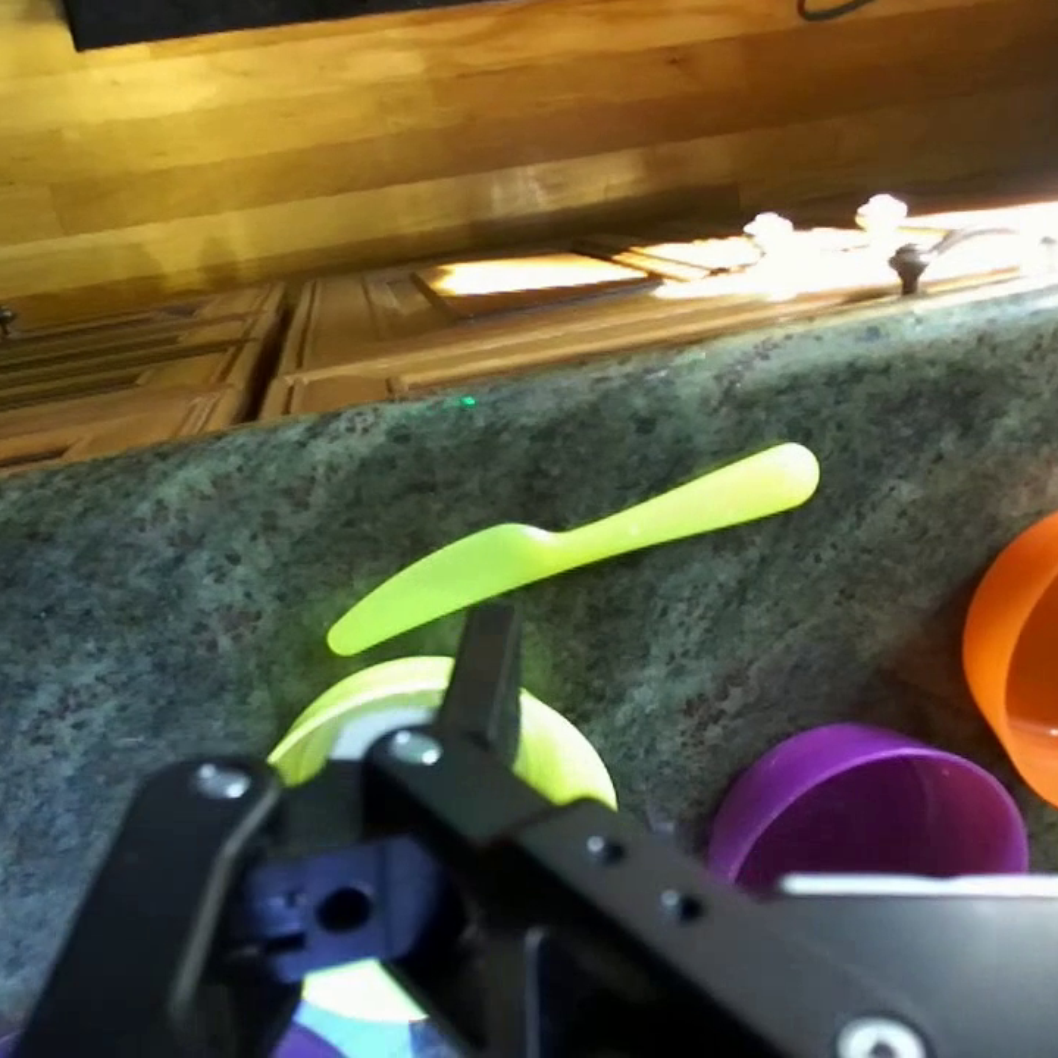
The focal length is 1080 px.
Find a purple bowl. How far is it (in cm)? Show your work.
Location: (854, 803)
Opposite edges: (717, 813), (1007, 792)
Apparent size = sqrt((1007 - 717)^2 + (813 - 792)^2) = 291 px
Real size: about 10.3 cm
Depth = focal length * real size / apparent size = 1080 * 10.3 / 291 = 38.2 cm
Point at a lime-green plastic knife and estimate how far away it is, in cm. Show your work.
Location: (509, 556)
Opposite edges: (341, 617), (814, 459)
Apparent size = sqrt((814 - 341)^2 + (617 - 459)^2) = 499 px
Real size: about 16.7 cm
Depth = focal length * real size / apparent size = 1080 * 16.7 / 499 = 36.1 cm
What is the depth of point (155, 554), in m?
0.333
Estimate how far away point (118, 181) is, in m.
1.122
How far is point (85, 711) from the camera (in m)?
0.343
